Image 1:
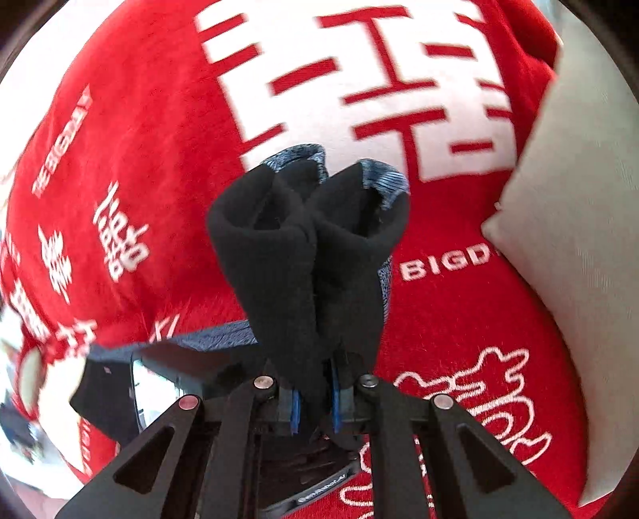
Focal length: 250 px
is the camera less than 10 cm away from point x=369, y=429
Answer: Yes.
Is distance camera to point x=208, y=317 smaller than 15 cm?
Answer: No.
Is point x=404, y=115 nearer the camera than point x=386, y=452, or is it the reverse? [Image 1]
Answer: Point x=386, y=452.
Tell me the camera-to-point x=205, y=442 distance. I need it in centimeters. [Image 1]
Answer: Approximately 6.1 cm.
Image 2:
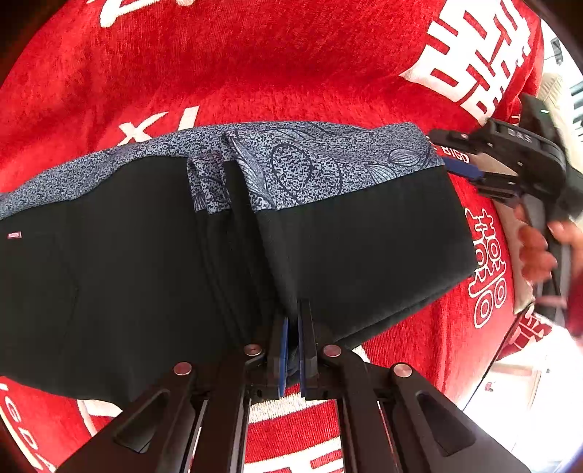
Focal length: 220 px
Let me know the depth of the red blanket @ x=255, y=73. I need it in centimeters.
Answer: Approximately 18.2 cm.
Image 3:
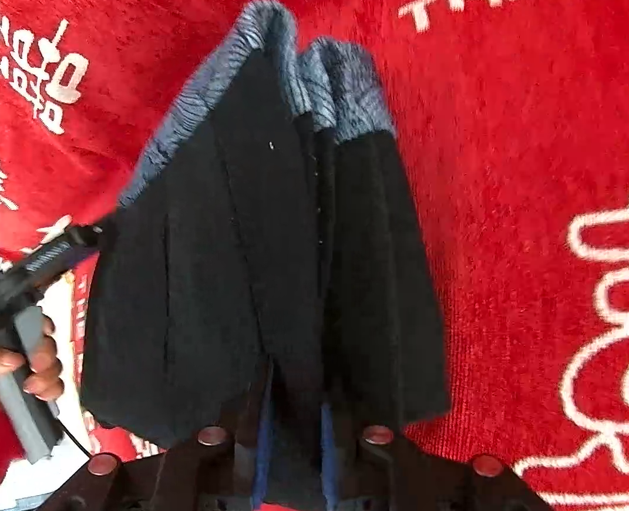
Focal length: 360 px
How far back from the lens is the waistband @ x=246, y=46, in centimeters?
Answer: Approximately 14.2 cm.
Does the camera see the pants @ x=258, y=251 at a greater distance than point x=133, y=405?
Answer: No.
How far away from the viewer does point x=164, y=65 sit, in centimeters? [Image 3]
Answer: Approximately 26.7 cm.
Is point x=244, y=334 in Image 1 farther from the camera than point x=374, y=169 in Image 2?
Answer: Yes.
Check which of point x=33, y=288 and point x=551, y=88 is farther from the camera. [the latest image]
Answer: Point x=33, y=288.
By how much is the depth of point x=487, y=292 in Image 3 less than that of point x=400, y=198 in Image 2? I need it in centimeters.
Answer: 4.0 cm.
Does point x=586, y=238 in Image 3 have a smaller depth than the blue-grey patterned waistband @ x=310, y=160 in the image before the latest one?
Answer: Yes.
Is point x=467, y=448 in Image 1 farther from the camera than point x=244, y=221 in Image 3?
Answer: No.
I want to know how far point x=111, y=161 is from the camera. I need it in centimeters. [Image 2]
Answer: Approximately 12.4 cm.
